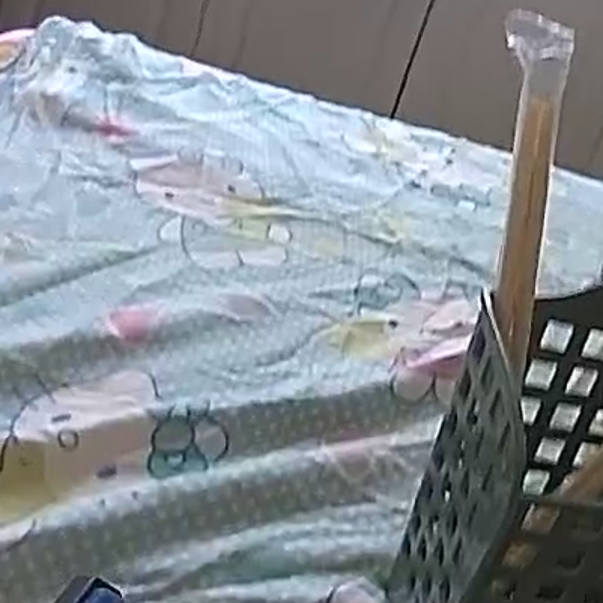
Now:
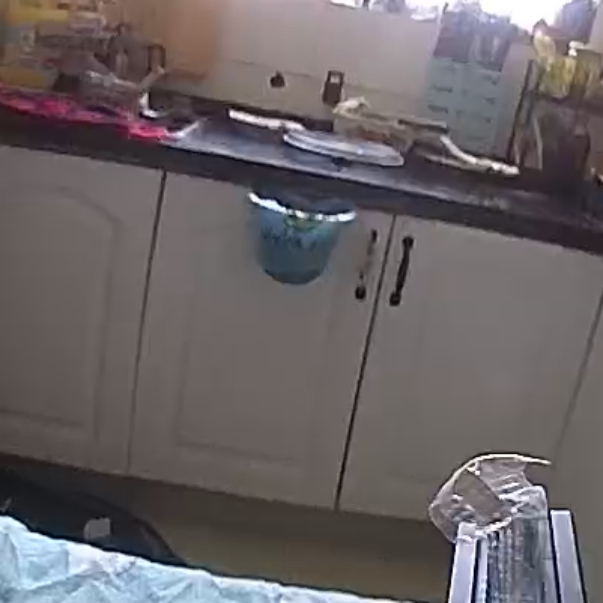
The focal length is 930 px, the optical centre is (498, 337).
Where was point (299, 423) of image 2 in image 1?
[353, 77]
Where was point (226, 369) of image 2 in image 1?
[289, 17]
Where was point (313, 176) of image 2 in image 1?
out of view
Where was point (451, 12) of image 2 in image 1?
out of view
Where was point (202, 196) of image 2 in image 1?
out of view
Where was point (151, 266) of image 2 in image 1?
out of view
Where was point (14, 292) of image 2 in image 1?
out of view
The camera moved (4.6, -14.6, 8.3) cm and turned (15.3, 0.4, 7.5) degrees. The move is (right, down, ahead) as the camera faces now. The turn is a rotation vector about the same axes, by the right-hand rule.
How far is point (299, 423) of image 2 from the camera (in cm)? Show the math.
In image 1: (353, 77)
Lens distortion: too large to triangulate
Depth by eye ≈ 168.0 cm
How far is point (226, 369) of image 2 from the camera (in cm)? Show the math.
In image 1: (289, 17)
Lens distortion: too large to triangulate
Depth by eye ≈ 161.8 cm
